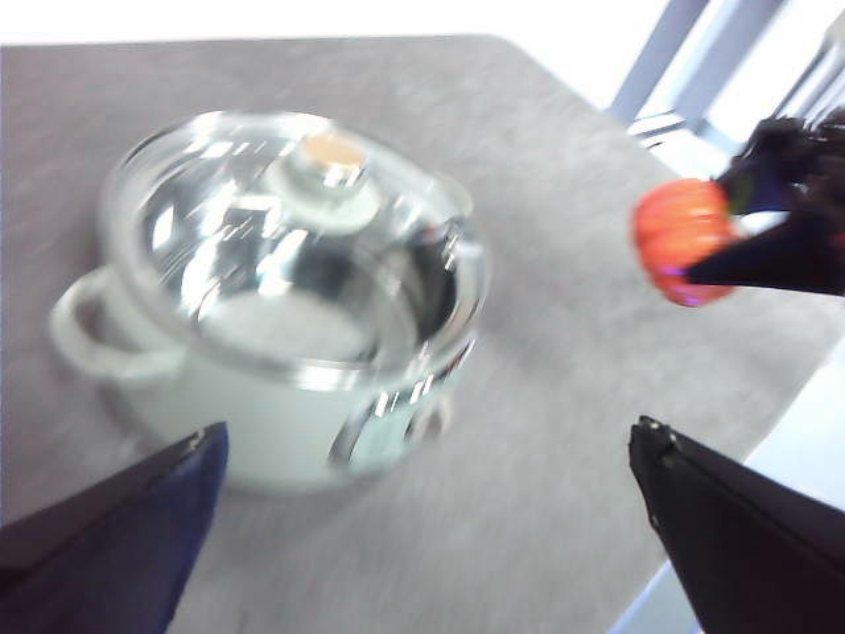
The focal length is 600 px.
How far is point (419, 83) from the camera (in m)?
0.902
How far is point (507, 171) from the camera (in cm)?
81.0
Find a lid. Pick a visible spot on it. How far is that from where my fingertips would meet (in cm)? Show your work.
Where the fingertips would meet: pixel (431, 438), depth ≈ 13.3 cm
Lid: pixel (288, 245), depth ≈ 47.8 cm
Forward = object depth - fingertip depth = 47.8 - 13.3 = 34.5 cm
Right of the fingertips ≈ -11.4 cm
Down from the fingertips ≈ -8.5 cm
Straight-line distance = √(forward² + right² + down²) = √(34.5² + (-11.4)² + (-8.5)²) = 37.3 cm
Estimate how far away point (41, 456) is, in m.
0.377
